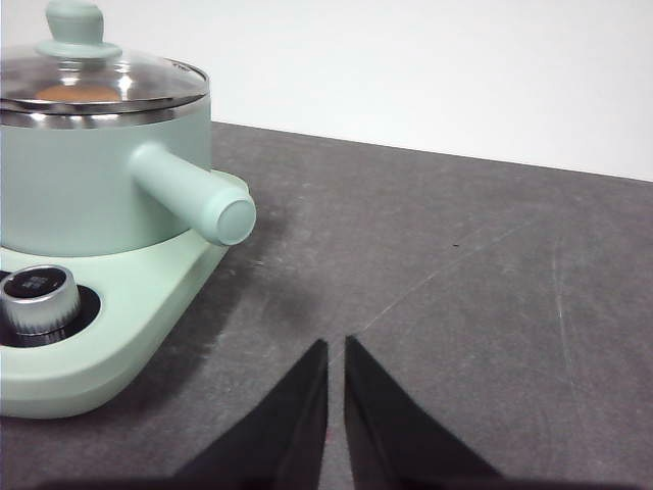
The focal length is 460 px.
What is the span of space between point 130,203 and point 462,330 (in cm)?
24.8

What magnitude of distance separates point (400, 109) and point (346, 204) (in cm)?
25.4

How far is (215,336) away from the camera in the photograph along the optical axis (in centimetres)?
31.6

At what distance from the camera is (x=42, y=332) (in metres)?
0.222

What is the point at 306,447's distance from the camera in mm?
86

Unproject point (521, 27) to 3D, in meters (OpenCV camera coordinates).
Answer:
(0.253, -0.292, 0.624)

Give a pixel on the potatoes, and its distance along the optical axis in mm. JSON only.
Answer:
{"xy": [77, 94], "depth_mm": 246}

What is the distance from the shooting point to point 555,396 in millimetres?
299

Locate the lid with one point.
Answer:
(112, 82)

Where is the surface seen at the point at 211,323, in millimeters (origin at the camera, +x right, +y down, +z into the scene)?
(-87, 57, 328)

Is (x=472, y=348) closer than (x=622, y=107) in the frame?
Yes

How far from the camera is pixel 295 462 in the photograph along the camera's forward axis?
0.077 m

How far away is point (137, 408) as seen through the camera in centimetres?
25.9

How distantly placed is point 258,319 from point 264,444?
0.876 ft

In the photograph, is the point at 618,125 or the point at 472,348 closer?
the point at 472,348

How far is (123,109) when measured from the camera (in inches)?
10.01

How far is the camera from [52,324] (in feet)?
0.736

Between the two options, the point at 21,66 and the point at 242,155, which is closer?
the point at 21,66

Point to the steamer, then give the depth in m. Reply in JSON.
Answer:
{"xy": [83, 189], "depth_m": 0.261}

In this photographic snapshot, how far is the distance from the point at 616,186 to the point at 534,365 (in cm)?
47.0
